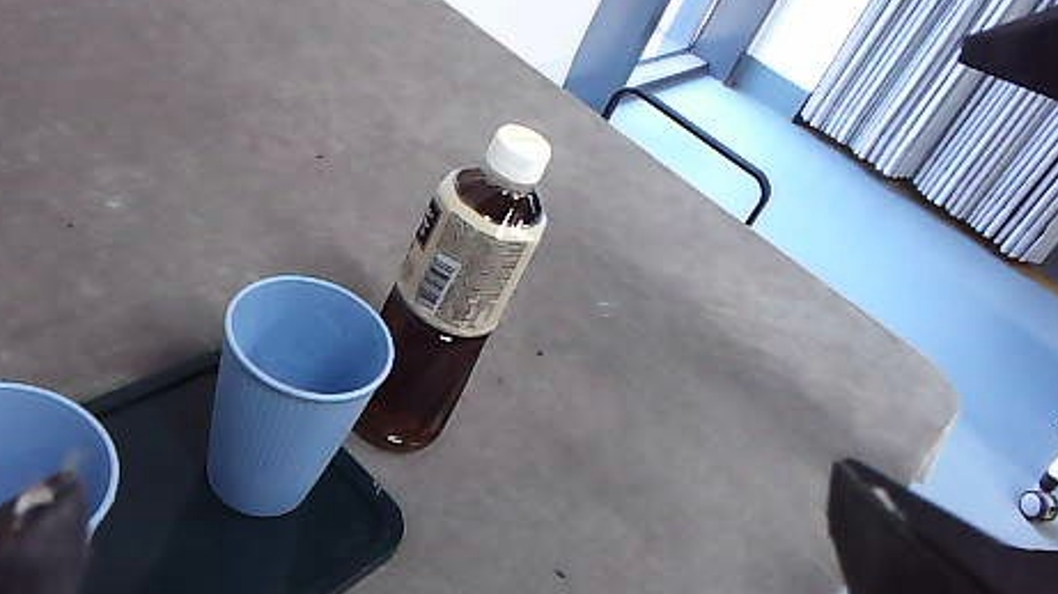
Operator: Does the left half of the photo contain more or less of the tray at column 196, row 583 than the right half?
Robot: more
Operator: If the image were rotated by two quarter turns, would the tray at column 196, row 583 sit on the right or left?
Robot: right
